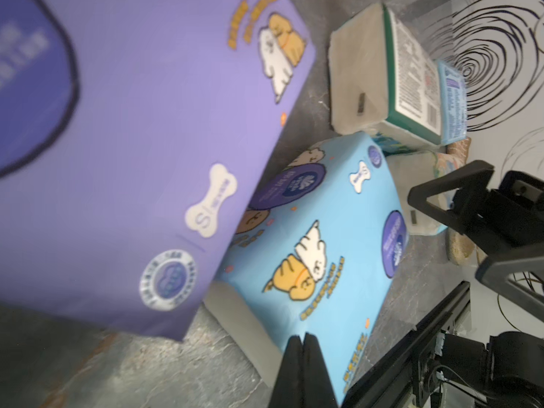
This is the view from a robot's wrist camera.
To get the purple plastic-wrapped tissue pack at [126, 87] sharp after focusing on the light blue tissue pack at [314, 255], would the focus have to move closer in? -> Yes.
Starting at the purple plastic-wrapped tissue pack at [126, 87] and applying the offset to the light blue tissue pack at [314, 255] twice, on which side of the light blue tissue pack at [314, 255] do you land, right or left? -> Right.
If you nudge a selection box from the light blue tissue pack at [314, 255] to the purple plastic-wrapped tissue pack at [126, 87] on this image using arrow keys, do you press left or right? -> Left.
